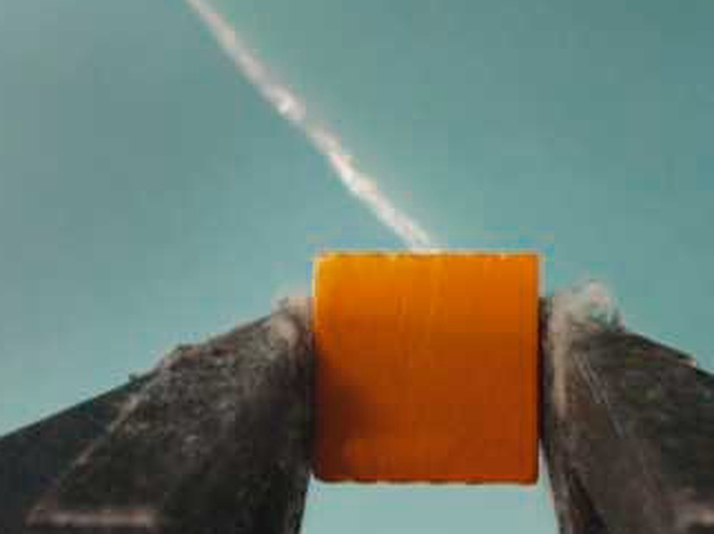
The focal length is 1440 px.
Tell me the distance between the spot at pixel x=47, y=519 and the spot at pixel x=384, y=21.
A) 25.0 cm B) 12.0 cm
A
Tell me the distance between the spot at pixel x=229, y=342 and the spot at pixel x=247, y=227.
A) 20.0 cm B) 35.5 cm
A
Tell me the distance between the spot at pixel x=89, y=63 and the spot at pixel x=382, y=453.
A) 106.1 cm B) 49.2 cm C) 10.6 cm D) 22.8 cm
D
